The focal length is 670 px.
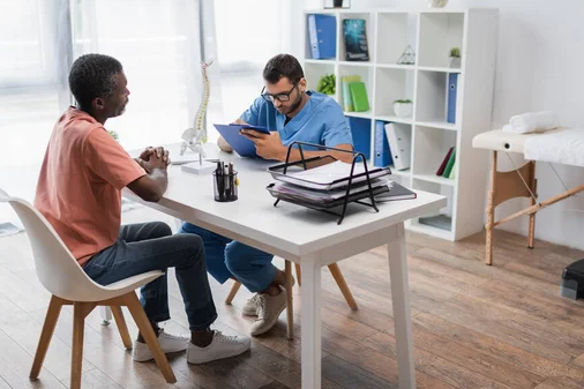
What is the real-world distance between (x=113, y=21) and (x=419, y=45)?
189 cm

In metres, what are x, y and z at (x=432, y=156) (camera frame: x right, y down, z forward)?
(0.86, -0.23, 4.09)

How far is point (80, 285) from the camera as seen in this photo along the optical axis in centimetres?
198

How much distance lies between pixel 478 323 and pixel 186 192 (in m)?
1.39

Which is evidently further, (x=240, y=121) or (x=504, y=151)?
(x=504, y=151)

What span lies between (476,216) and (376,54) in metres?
1.13

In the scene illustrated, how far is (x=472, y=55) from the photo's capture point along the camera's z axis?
3.62m

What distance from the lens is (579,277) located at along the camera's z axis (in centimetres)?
303

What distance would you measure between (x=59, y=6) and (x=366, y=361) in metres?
2.80

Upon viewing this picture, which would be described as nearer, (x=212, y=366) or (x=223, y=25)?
(x=212, y=366)

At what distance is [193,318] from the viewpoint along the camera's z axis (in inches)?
95.8

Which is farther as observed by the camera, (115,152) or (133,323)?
(133,323)

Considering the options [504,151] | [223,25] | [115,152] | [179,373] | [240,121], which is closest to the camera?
[115,152]

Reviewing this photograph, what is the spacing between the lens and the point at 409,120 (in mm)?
3956

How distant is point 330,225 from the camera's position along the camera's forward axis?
6.11 feet

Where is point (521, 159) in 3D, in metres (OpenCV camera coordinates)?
(1.29, -0.20, 3.79)

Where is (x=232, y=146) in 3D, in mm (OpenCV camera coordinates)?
(-241, -197, 2704)

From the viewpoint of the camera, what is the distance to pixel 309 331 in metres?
1.86

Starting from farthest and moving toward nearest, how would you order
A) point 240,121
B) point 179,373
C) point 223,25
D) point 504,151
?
point 223,25 → point 504,151 → point 240,121 → point 179,373

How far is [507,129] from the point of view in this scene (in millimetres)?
3473

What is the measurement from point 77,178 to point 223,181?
0.44m

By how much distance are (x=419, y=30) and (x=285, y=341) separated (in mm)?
2018

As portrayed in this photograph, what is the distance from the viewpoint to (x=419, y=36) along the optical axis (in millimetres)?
3789
